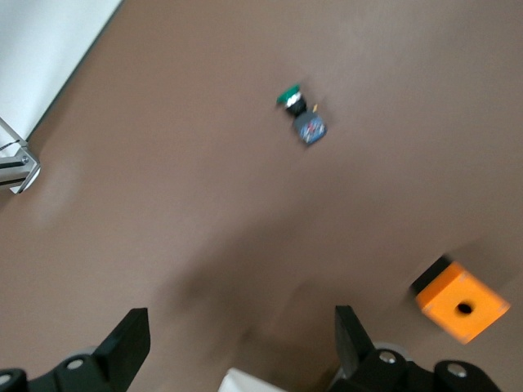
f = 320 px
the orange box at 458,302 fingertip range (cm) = 38.4
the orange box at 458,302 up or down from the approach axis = down
